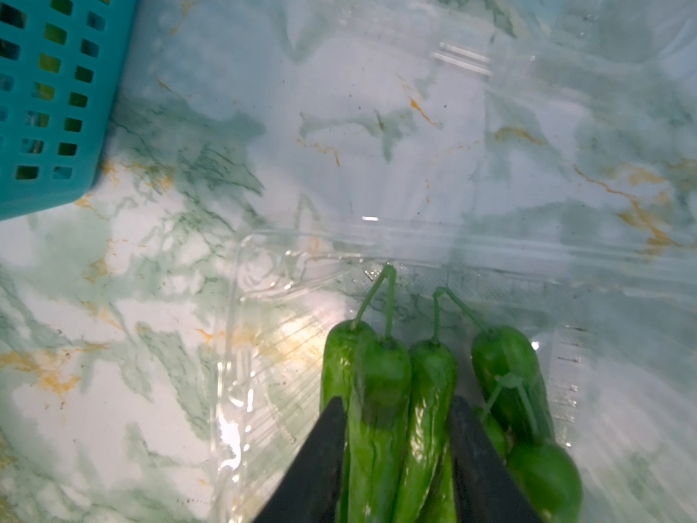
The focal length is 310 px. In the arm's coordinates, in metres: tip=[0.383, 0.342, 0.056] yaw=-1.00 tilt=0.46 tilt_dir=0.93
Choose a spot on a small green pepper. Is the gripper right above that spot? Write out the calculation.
Small green pepper: pixel (381, 385)
Spot straight below the gripper: (391, 399)
Gap right in the picture: about -0.004 m
Gap up in the picture: about 0.004 m
Picture right, in the arm's axes = (cos(yaw), sin(yaw)) = (cos(-1.00), sin(-1.00)) = (0.540, -0.841)
Picture up, in the arm's axes = (-sin(yaw), cos(yaw)) = (0.841, 0.540)
Move = gap right * picture right + gap up * picture up = -0.004 * (0.540, -0.841) + 0.004 * (0.841, 0.540) = (0.001, 0.006) m
New position = tip + move = (0.383, 0.342) + (0.001, 0.006) = (0.384, 0.348) m
Length of the move = sqrt(0.001^2 + 0.006^2) = 0.006 m
Lined up (within 0.02 m)? 0.006 < 0.02, so yes
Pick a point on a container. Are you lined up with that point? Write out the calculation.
Container: pixel (656, 355)
Spot straight below the gripper: (391, 399)
Gap right in the picture: about 0.098 m
Gap up in the picture: about 0.008 m
Picture right, in the arm's axes = (cos(yaw), sin(yaw)) = (cos(-1.00), sin(-1.00)) = (0.540, -0.841)
Picture up, in the arm's axes = (-sin(yaw), cos(yaw)) = (0.841, 0.540)
Move = gap right * picture right + gap up * picture up = 0.098 * (0.540, -0.841) + 0.008 * (0.841, 0.540) = (0.060, -0.078) m
New position = tip + move = (0.383, 0.342) + (0.060, -0.078) = (0.443, 0.264) m
Length of the move = sqrt(0.060^2 + (-0.078)^2) = 0.098 m
Lined up (within 0.02 m)? 0.098 >= 0.02, so no
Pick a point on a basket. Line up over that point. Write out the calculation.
Basket: pixel (25, 25)
Spot straight below the gripper: (391, 399)
Gap right in the picture: about -0.133 m
Gap up in the picture: about 0.120 m
Picture right, in the arm's axes = (cos(yaw), sin(yaw)) = (cos(-1.00), sin(-1.00)) = (0.540, -0.841)
Picture up, in the arm's axes = (-sin(yaw), cos(yaw)) = (0.841, 0.540)
Move = gap right * picture right + gap up * picture up = -0.133 * (0.540, -0.841) + 0.120 * (0.841, 0.540) = (0.029, 0.177) m
New position = tip + move = (0.383, 0.342) + (0.029, 0.177) = (0.412, 0.519) m
Length of the move = sqrt(0.029^2 + 0.177^2) = 0.179 m
Lined up already (within 0.02 m)? 0.179 >= 0.02, so no
